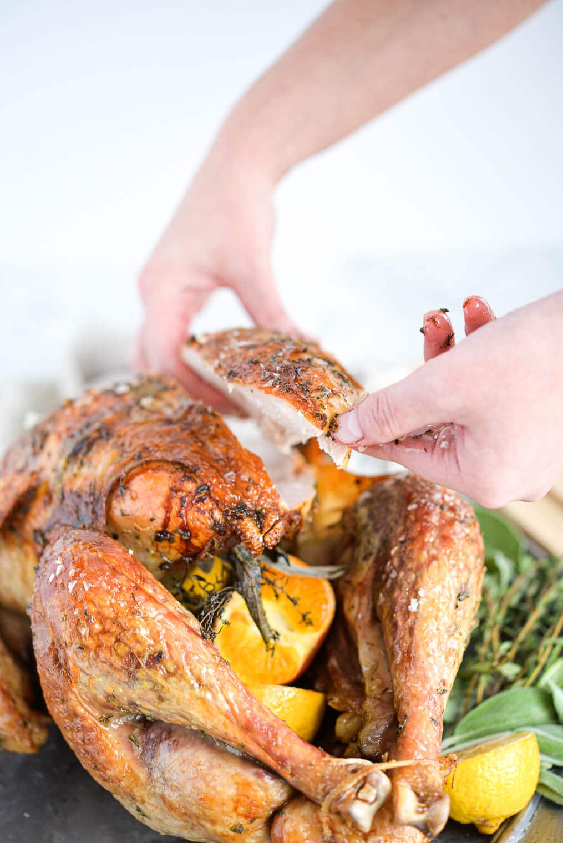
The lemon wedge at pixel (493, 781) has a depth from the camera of 18.8 inches.
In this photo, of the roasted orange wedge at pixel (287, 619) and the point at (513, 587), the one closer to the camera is the roasted orange wedge at pixel (287, 619).
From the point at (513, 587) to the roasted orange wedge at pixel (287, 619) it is 6.6 inches.
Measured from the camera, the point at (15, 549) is 22.1 inches away.
